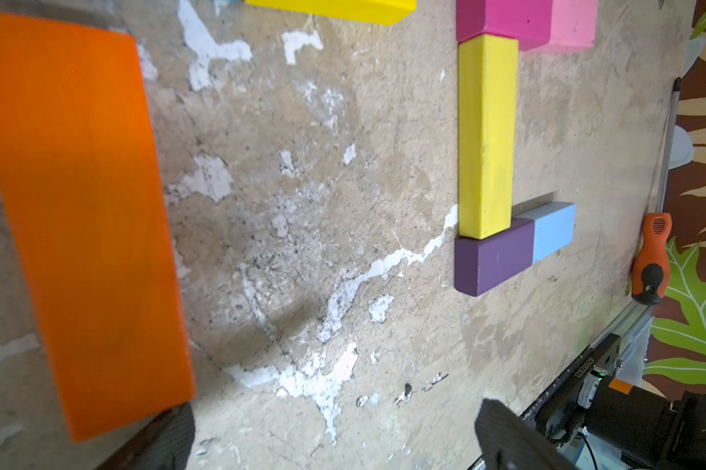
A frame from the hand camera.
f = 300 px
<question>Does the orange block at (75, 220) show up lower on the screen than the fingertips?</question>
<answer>No.</answer>
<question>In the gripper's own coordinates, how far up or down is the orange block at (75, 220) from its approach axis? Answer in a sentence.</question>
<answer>Relative to where the jaws point in the wrist view, the orange block at (75, 220) is 2.5 inches up.</answer>
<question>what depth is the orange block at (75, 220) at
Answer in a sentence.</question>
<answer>The photo places the orange block at (75, 220) at a depth of 2.6 inches.</answer>
